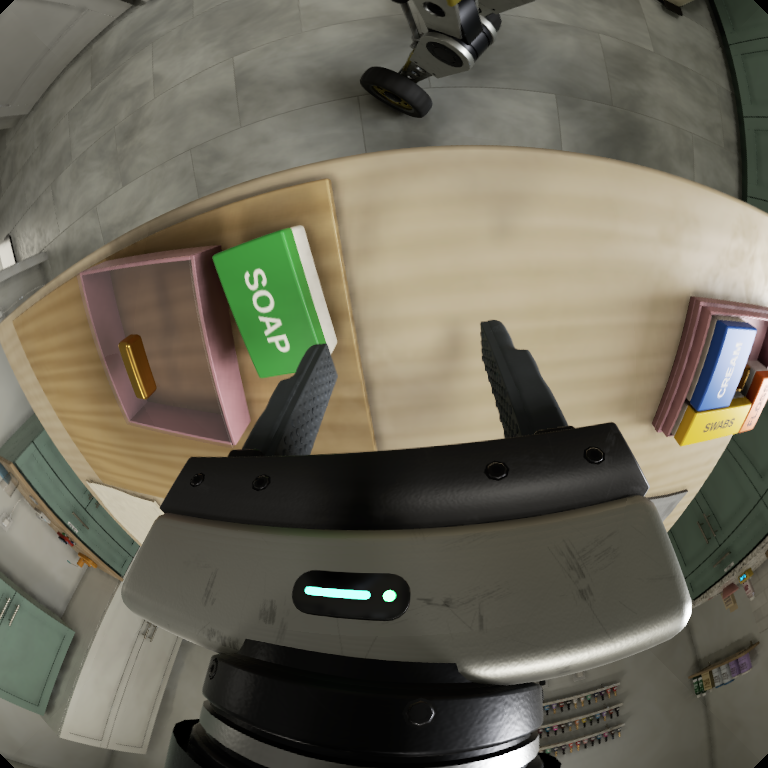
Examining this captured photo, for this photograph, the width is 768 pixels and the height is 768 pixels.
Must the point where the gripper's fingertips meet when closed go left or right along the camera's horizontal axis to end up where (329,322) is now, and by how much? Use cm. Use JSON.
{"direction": "left", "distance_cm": 4.6}

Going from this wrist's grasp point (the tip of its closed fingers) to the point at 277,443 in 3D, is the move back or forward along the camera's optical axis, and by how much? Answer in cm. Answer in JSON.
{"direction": "back", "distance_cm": 5.4}

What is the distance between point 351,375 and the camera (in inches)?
9.20

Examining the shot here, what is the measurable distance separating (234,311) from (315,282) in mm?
52

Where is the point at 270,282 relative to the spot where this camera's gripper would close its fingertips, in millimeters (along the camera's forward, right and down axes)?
(11, -72, -39)

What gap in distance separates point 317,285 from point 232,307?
5.4cm

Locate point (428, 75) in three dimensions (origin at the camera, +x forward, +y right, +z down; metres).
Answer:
(0.474, 0.099, -0.683)

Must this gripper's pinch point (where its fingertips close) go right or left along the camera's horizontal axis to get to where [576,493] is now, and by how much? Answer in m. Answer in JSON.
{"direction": "right", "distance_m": 0.024}

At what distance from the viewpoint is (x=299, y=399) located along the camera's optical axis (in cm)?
11.7

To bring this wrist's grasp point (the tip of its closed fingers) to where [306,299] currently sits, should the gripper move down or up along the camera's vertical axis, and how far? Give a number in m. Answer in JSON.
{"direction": "up", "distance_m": 0.031}

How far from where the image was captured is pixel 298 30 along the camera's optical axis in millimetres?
547

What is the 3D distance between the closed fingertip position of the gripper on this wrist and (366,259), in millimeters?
79

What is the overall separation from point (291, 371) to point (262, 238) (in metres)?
0.082

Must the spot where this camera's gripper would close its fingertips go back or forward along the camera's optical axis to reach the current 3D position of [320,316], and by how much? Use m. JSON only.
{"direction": "forward", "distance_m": 0.038}

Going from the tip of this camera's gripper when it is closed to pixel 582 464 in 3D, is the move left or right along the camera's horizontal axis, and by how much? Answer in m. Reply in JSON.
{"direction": "right", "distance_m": 0.028}

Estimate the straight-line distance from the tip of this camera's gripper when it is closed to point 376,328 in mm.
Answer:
74

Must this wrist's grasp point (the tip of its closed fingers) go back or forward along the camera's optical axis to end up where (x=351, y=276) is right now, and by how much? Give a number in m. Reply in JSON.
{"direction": "forward", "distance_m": 0.050}

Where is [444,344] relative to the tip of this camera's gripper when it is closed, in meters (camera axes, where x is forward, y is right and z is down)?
(0.070, 0.032, -0.012)

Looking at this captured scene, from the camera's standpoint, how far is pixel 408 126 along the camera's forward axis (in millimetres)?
743

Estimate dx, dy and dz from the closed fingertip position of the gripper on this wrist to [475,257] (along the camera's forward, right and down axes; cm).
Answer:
(3.5, 4.8, -6.3)
